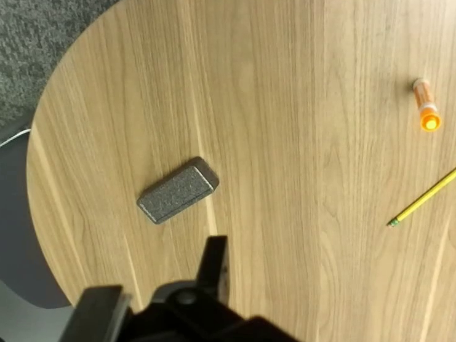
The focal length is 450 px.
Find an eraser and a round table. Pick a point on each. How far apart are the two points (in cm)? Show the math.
Eraser: pixel (178, 190), depth ≈ 65.6 cm
Round table: pixel (279, 138), depth ≈ 61.1 cm
Gap in the image plane ≈ 16.1 cm
Depth gap = 65.6 − 61.1 = 4.5 cm
Distance = √(gap in the image plane² + depth gap²) = √(16.1² + 4.5²) = 16.7 cm
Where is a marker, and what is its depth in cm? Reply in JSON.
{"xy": [423, 99], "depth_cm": 50.0}
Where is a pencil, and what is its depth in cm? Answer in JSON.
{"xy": [445, 181], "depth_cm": 58.8}
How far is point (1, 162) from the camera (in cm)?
106.5
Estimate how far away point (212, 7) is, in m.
0.540
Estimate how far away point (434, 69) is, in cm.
52.3
